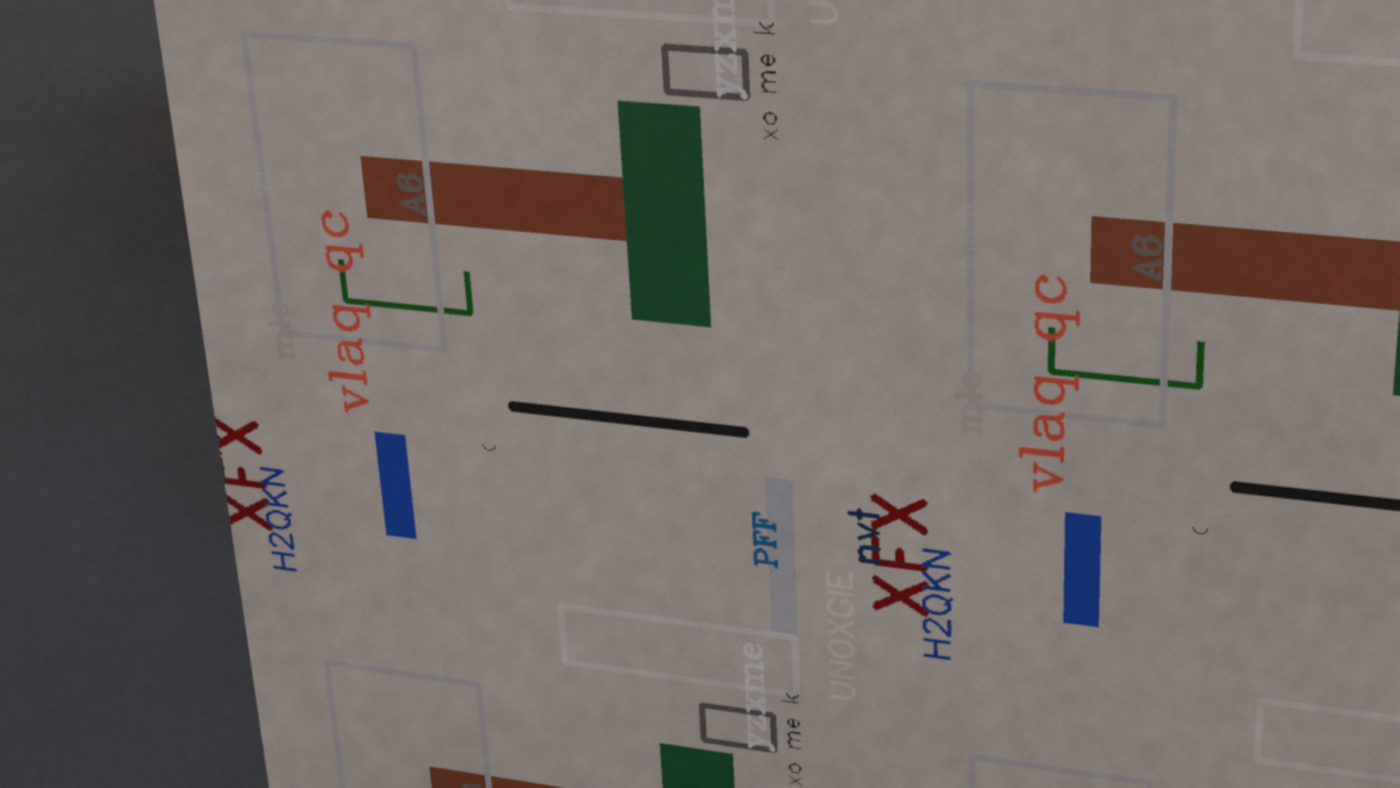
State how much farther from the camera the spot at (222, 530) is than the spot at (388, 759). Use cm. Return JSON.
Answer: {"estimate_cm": 23.1}
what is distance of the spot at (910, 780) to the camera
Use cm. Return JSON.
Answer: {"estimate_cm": 40.2}
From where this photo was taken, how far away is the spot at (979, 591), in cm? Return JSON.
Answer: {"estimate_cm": 38.3}
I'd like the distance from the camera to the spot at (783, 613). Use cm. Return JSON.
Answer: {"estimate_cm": 39.5}
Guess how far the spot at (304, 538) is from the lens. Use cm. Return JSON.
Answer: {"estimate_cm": 41.8}
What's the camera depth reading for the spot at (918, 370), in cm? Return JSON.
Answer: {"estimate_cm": 37.0}
